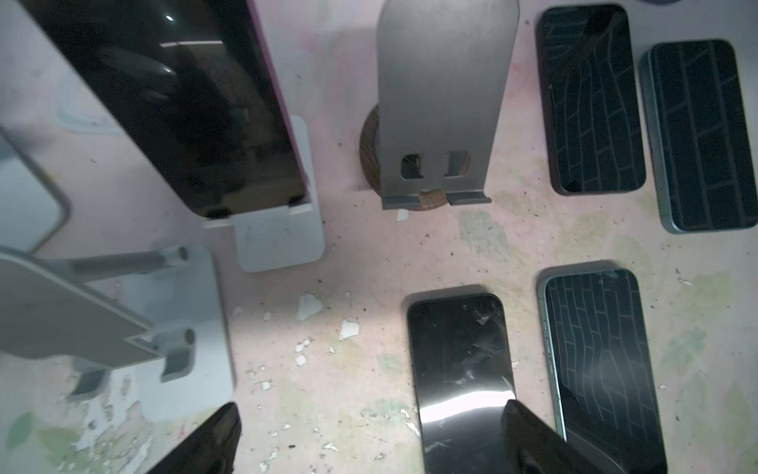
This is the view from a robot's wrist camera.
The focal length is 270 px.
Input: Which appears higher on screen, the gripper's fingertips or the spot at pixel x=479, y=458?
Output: In the 2D image, the gripper's fingertips appear higher than the spot at pixel x=479, y=458.
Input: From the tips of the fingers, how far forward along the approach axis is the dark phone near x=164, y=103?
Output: I'd say 6.1 cm.
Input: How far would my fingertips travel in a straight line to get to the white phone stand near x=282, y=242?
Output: Around 13.6 cm to the white phone stand.
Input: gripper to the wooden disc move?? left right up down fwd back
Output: About 0.1 cm left, 6.2 cm up and 15.3 cm forward.
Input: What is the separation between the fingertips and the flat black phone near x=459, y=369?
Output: Close to 12.1 cm.
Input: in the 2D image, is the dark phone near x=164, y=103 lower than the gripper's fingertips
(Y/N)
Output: N.
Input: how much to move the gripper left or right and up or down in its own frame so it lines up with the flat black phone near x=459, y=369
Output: Aligning the claw with the flat black phone near x=459, y=369 in the end effector's frame takes 6.5 cm right and 7.0 cm down.
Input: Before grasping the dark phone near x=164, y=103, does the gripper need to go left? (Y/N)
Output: Y
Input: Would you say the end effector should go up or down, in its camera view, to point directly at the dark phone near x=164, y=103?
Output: Needs to go up.
